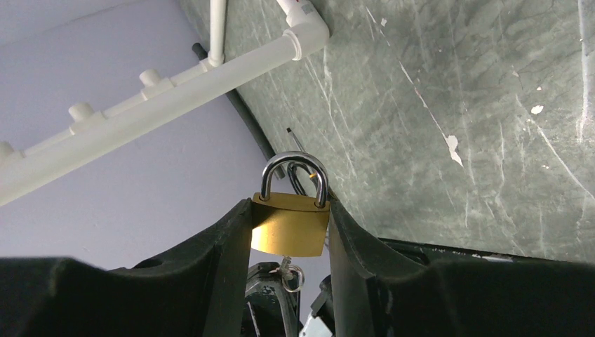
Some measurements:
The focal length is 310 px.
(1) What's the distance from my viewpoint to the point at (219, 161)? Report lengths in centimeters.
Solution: 73.5 centimeters
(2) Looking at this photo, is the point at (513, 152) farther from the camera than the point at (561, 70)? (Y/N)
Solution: Y
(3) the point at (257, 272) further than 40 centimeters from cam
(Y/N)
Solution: N
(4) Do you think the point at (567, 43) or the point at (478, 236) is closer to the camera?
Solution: The point at (567, 43)
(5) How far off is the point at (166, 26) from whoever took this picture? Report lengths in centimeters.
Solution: 75.1 centimeters
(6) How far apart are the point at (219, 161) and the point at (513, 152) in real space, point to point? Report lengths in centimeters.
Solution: 61.8 centimeters
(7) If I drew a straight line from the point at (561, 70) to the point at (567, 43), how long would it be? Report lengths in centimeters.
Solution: 1.6 centimeters
